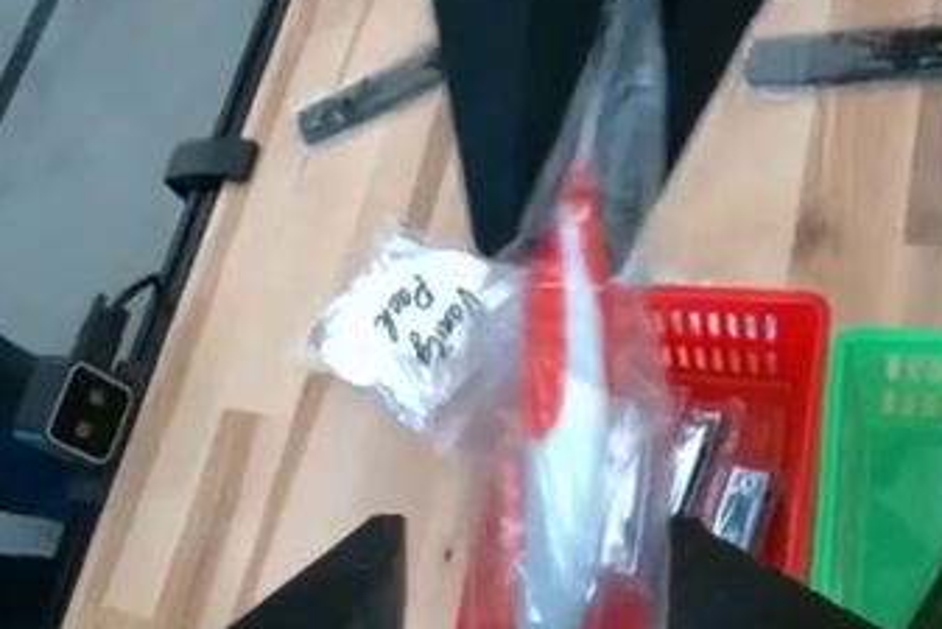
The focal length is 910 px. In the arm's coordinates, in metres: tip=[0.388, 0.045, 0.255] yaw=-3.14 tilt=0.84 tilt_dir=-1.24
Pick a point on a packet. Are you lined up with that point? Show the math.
Packet: at (560, 423)
Spot straight below the gripper: (530, 552)
Error right in the image ≈ 0.008 m
Error up in the image ≈ 0.009 m
Image right, in the arm's axes = (cos(yaw), sin(yaw)) = (cos(-3.14), sin(-3.14)) = (-1.000, -0.002)
Image up, in the arm's axes = (-sin(yaw), cos(yaw)) = (0.002, -1.000)
Move = error right × image right + error up × image up = 0.008 × (-1.000, -0.002) + 0.009 × (0.002, -1.000) = (-0.008, -0.009) m
Target = tip + move = (0.388, 0.045) + (-0.008, -0.009) = (0.380, 0.036) m
Length of the move = √((-0.008)² + (-0.009)²) = 0.012 m
Lined up (within 0.02 m)? 0.012 < 0.02, so yes
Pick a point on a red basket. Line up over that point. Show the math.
Red basket: at (736, 350)
Spot straight below the gripper: (530, 552)
Error right in the image ≈ 0.027 m
Error up in the image ≈ 0.137 m
Image right, in the arm's axes = (cos(yaw), sin(yaw)) = (cos(-3.14), sin(-3.14)) = (-1.000, -0.002)
Image up, in the arm's axes = (-sin(yaw), cos(yaw)) = (0.002, -1.000)
Move = error right × image right + error up × image up = 0.027 × (-1.000, -0.002) + 0.137 × (0.002, -1.000) = (-0.027, -0.137) m
Target = tip + move = (0.388, 0.045) + (-0.027, -0.137) = (0.361, -0.092) m
Length of the move = √((-0.027)² + (-0.137)²) = 0.140 m
Lined up already (within 0.02 m)? 0.140 ≥ 0.02, so no
